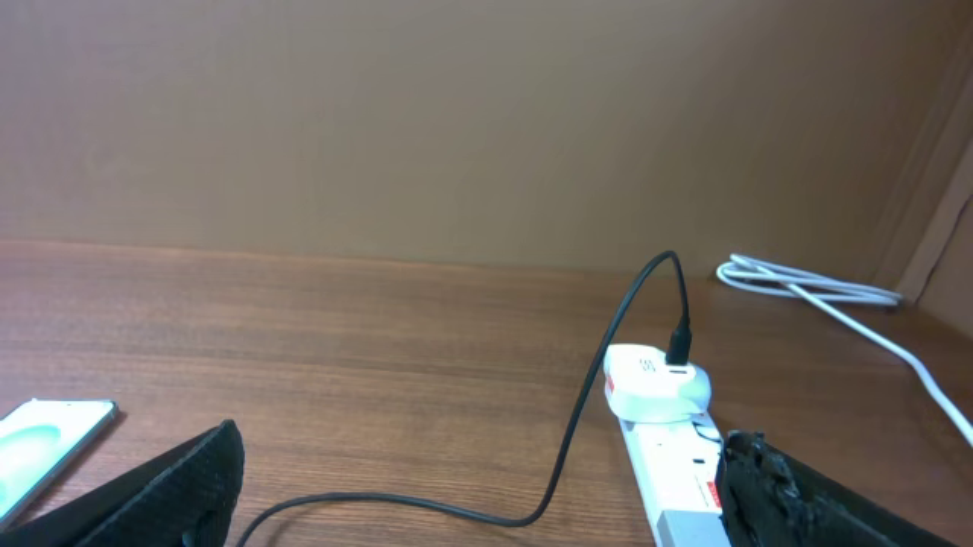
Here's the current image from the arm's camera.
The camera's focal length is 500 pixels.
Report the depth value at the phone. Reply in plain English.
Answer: The phone is at a depth of 33.3 centimetres.
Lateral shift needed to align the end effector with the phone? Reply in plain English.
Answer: Measured left/right from the fingertips, the phone sits 29.6 centimetres to the left.
